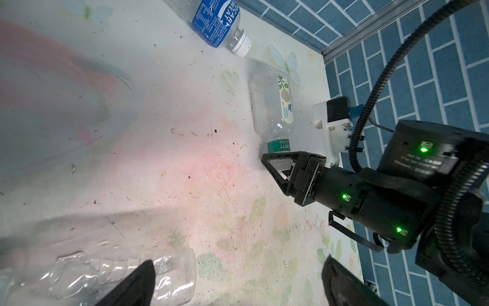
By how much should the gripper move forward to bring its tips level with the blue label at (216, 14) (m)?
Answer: 0.237 m.
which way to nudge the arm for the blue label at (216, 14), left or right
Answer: Left.
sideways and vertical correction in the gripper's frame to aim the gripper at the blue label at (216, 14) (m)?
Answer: Left 0.026 m, then up 0.157 m.
